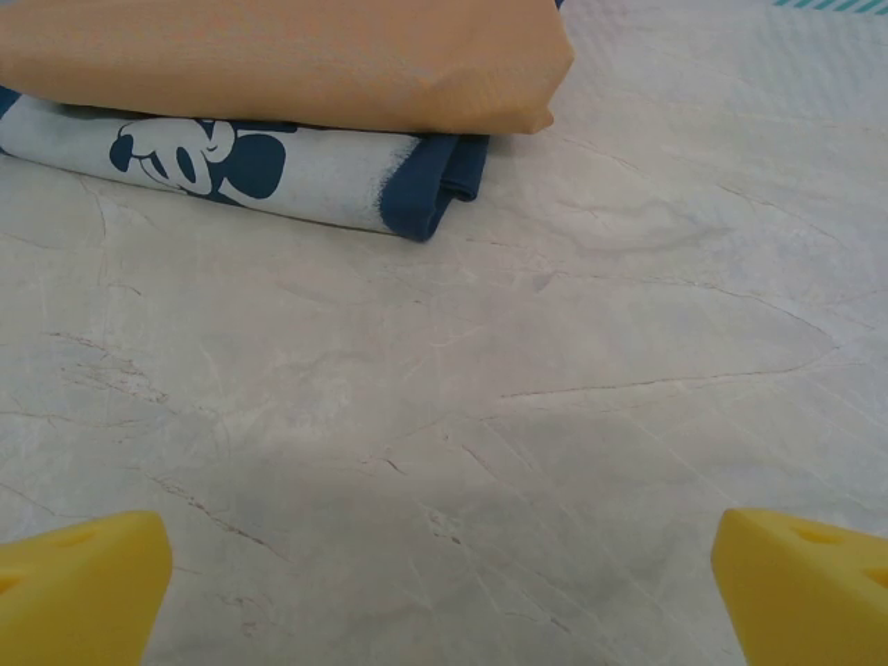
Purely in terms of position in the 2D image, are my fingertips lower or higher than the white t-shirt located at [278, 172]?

In the 2D image, the fingertips appear lower than the white t-shirt located at [278, 172].

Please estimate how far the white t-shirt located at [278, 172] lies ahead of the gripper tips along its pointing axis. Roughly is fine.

14 cm ahead.

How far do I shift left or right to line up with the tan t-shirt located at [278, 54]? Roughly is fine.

6 cm left, approximately.

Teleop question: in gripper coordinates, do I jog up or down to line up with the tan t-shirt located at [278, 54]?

It's up in the gripper's frame.

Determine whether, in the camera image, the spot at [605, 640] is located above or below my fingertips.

In the camera image, the spot at [605, 640] is below the fingertips.

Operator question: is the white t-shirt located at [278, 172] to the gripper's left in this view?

yes

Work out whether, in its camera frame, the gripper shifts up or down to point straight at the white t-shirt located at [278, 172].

That's a move up.

